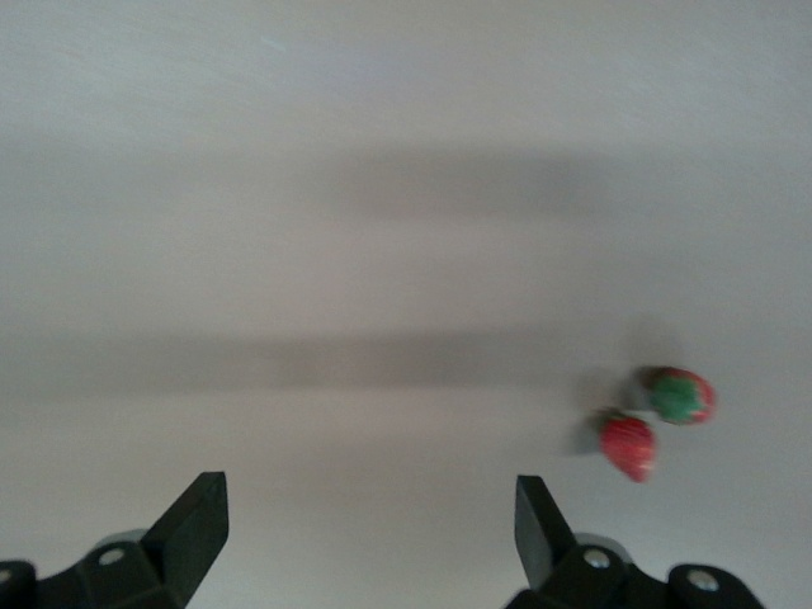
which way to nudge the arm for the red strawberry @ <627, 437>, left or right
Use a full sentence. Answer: Relative to the gripper, the red strawberry @ <627, 437> is on the right.
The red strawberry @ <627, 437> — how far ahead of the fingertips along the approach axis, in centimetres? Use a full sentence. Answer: The gripper's remaining advance to be level with the red strawberry @ <627, 437> is 10.9 cm.
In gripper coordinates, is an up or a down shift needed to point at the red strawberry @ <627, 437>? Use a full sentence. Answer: For pointing at the red strawberry @ <627, 437>, the required vertical shift in the gripper frame is down.
